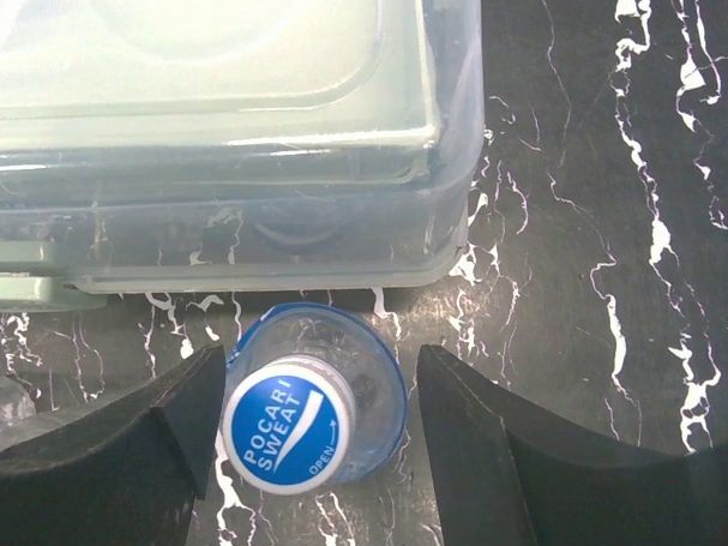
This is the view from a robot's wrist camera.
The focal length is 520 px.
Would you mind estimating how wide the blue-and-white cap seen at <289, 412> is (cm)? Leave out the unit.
3.1
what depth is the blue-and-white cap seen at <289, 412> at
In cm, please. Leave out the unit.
11.7
